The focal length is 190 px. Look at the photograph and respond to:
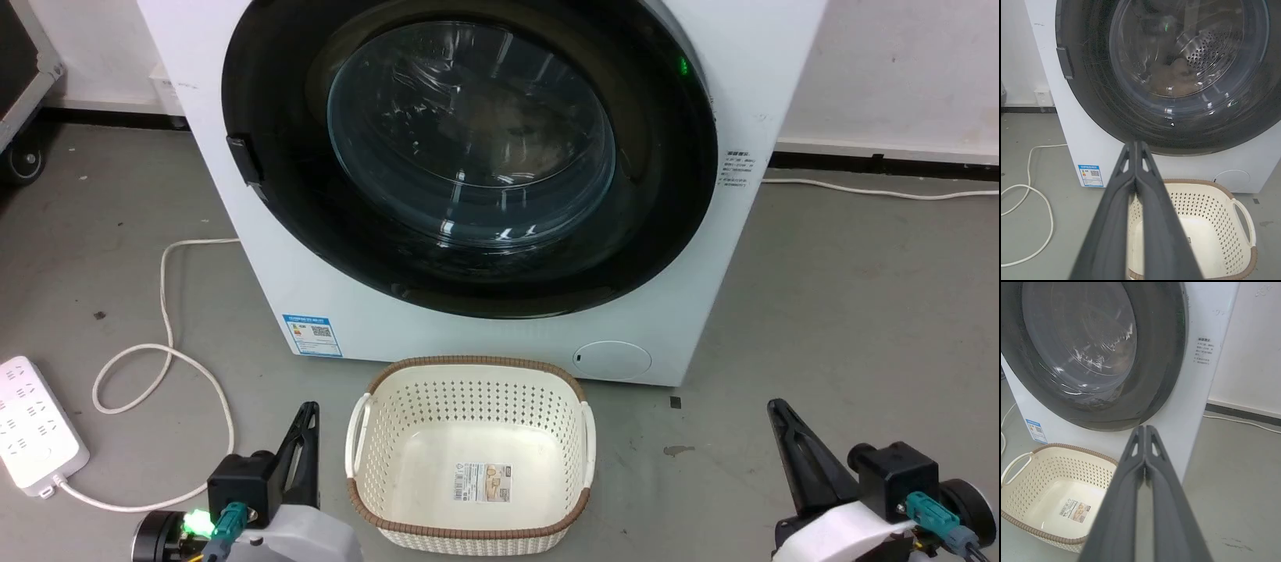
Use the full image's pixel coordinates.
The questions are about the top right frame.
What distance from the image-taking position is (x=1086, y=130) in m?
0.517

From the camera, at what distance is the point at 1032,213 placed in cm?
63.7

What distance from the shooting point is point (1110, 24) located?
0.358m

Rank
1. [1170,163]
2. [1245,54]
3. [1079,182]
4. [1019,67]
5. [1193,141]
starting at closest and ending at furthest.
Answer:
[1245,54], [1193,141], [1170,163], [1079,182], [1019,67]

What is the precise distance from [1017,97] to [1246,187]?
4.111 ft

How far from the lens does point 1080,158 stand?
58.7 centimetres

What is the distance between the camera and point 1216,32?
0.369m

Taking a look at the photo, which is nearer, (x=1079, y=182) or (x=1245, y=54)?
(x=1245, y=54)

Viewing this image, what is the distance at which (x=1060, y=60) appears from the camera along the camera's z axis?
1.204ft

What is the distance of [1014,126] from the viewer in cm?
106.2

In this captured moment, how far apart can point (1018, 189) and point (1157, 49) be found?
0.705 metres

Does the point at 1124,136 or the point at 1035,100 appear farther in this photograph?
the point at 1035,100

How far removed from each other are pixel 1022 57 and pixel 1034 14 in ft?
2.493

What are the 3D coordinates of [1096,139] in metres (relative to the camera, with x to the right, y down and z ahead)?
(-0.126, -0.001, 0.532)

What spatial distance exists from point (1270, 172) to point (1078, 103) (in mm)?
584

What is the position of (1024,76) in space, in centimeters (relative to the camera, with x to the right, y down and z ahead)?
(-64.7, -35.2, 102.2)

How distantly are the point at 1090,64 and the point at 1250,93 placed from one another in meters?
0.335

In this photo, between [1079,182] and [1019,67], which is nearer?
[1079,182]

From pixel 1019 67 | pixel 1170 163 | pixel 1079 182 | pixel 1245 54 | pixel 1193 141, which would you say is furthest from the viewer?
pixel 1019 67

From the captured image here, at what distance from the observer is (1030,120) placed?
43.62 inches

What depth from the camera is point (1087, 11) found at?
33.0 centimetres

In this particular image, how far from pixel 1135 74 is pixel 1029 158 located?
68.3cm

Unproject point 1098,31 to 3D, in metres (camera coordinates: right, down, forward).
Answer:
(-0.082, -0.210, 0.357)
